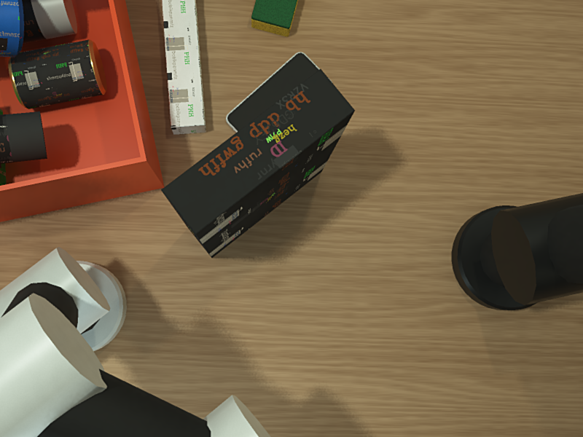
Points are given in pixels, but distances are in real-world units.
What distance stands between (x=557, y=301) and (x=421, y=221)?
223 mm

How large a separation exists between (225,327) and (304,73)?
375mm

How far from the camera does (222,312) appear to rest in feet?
3.012

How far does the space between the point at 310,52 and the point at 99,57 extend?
0.296 metres

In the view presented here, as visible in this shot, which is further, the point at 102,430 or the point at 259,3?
the point at 259,3

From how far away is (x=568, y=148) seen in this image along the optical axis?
983 millimetres

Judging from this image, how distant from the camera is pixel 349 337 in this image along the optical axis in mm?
925

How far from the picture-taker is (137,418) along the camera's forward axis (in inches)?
20.53

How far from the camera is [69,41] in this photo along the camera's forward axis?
952 millimetres

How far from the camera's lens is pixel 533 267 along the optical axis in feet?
2.349

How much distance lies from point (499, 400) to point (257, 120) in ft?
1.789

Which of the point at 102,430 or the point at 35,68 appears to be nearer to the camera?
the point at 102,430

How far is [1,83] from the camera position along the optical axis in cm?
93.7

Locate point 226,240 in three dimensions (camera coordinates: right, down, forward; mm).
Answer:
(-83, 28, 862)

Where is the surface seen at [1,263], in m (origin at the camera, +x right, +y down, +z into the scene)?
(-0.391, 0.060, 0.908)

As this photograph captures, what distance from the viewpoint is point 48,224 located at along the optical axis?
0.919m
